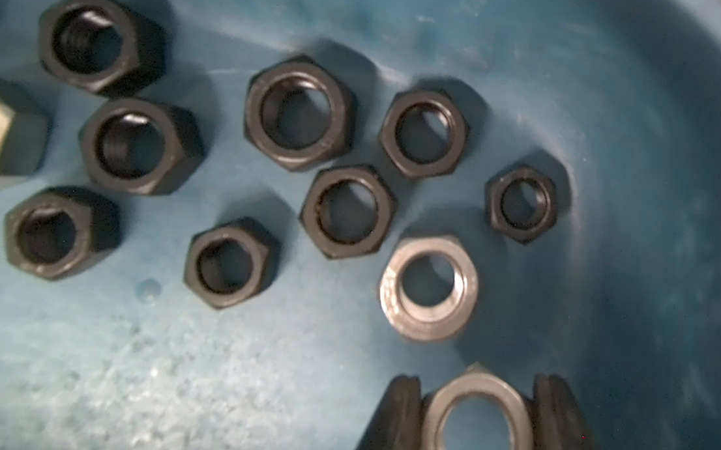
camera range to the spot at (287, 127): 12.0 centimetres
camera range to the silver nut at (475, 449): 12.5 centimetres
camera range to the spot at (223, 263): 12.6 centimetres
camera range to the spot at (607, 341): 10.3 centimetres
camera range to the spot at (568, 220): 11.4 centimetres
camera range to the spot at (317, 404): 13.1 centimetres
